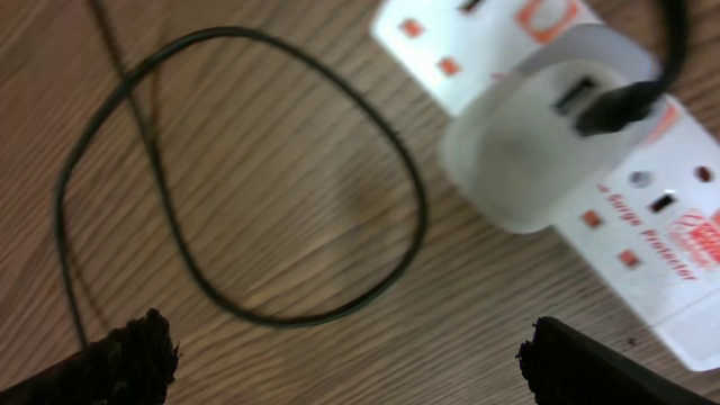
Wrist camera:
Q: How far are the surface at 56,298 and the surface at 510,369 from each other?
A: I get 0.311 m.
Q: how far the surface at 100,118 from the surface at 450,194
A: About 0.212 m.
Q: What's the camera depth reading for the surface at 510,369?
A: Looks like 0.197 m.
Q: Is the gap between the camera and the surface at 100,118 smaller than 0.1 m? (yes/no)
A: no
